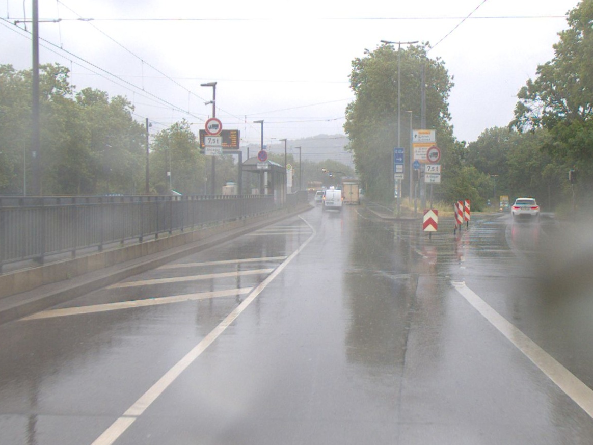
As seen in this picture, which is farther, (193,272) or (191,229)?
(193,272)

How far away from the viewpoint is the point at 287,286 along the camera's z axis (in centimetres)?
2879

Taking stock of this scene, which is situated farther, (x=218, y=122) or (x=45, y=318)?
(x=218, y=122)

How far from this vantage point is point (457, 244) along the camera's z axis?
3324cm

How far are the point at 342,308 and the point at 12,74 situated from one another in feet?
174

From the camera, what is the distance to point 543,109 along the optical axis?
63.3 metres

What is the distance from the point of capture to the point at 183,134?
28436mm

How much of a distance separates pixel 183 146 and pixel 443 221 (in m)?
9.42

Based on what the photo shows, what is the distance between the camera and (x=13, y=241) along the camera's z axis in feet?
37.8

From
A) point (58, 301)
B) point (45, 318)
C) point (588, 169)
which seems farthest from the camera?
point (588, 169)

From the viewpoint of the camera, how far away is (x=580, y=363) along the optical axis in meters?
7.46

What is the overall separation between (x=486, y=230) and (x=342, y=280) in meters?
5.37

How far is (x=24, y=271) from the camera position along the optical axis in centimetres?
1144

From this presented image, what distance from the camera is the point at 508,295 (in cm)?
2847

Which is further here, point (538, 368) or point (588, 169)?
point (588, 169)

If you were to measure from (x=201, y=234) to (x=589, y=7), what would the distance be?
14152 mm

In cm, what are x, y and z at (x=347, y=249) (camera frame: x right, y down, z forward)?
(183, 92, 2932)

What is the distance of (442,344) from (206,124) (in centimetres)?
1106

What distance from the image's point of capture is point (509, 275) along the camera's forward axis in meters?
28.5

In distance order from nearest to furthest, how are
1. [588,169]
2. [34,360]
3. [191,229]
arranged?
[34,360] < [191,229] < [588,169]

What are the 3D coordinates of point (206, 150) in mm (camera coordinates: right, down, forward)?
(-3078, -2376, 28615)

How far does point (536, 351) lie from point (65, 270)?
306 inches

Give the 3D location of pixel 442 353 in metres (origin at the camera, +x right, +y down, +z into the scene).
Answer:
(5.13, 4.39, 28.79)
